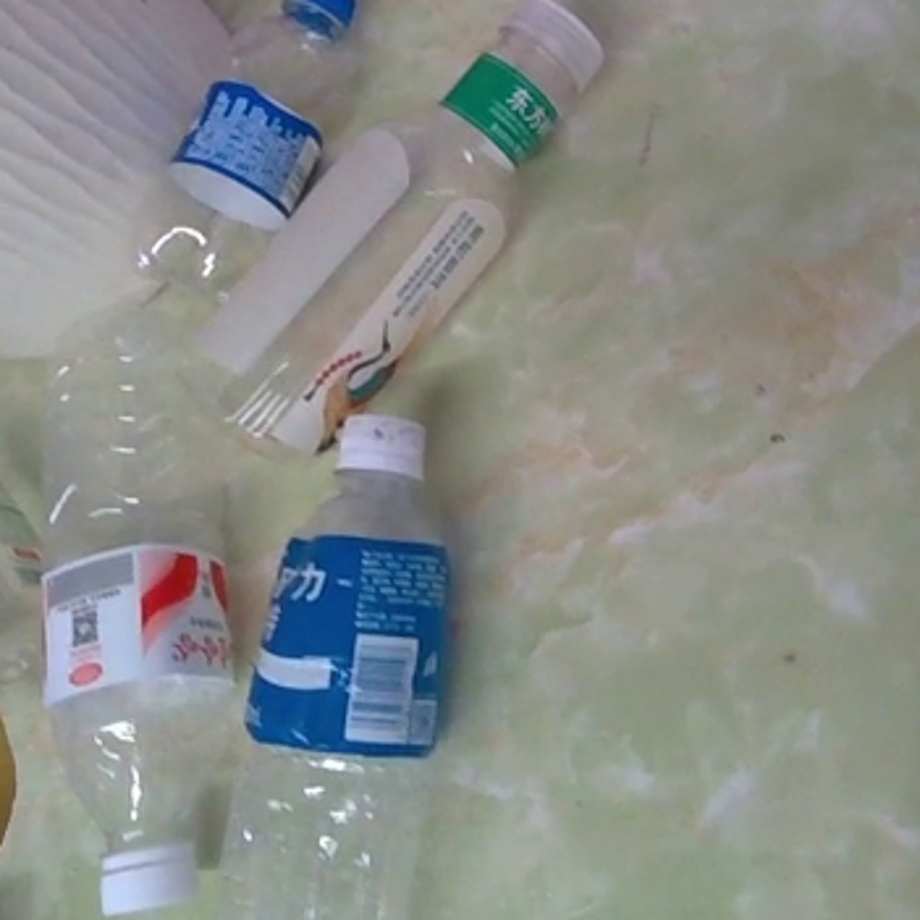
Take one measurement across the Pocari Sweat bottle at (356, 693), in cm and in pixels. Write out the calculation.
Actual span ~ 6.0 cm
Edges: (256, 679), (437, 706)
Span in the image = sqrt((437 - 256)**2 + (706 - 679)**2) = 183 px
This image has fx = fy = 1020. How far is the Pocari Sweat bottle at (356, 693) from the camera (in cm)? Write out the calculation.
Depth = focal length * actual span / span in the image = 1020 * 6.0 / 183 = 33.4 cm
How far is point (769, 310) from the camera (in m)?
0.364
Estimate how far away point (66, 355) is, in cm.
43.9
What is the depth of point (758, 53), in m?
0.400
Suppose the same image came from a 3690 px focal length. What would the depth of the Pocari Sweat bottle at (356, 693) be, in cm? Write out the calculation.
Depth = focal length * actual span / span in the image = 3690 * 6.0 / 183 = 121.0 cm
